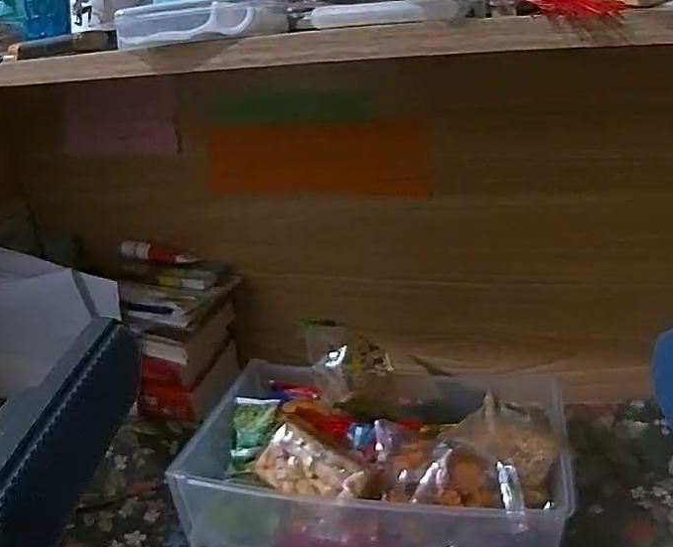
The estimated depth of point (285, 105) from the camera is 50.8 centimeters.
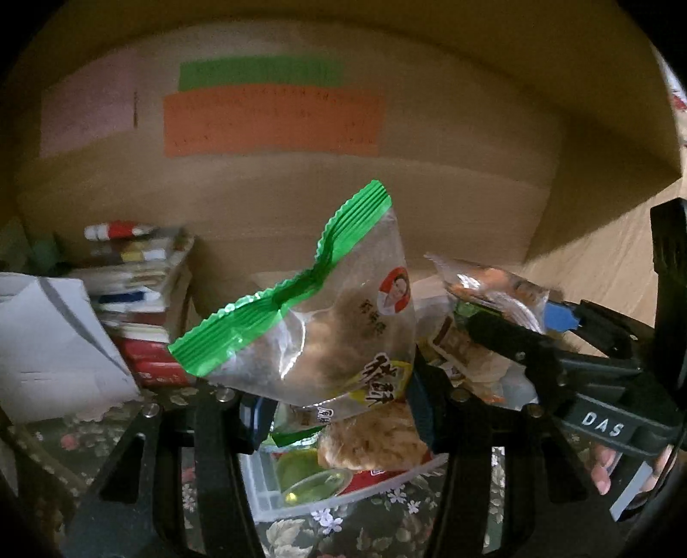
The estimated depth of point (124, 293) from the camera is 14.3 centimeters.
